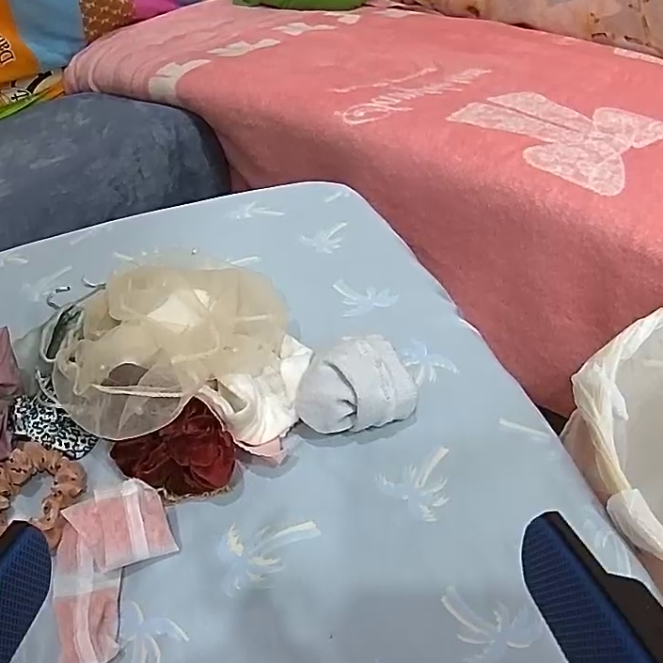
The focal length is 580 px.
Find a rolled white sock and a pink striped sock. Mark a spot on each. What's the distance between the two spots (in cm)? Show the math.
Rolled white sock: pixel (355, 385), depth ≈ 31.3 cm
Pink striped sock: pixel (101, 586), depth ≈ 27.0 cm
Gap in the image plane ≈ 16.8 cm
Depth gap = 31.3 - 27.0 = 4.3 cm
Total distance = √(gap in the image plane² + depth gap²) = √(16.8² + 4.3²) = 17.3 cm
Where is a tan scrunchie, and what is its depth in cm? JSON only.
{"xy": [30, 481], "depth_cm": 32.5}
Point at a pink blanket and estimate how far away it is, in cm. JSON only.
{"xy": [603, 209], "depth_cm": 43.8}
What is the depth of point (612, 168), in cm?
48.5
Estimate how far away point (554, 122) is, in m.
0.570
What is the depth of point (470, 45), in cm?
82.4
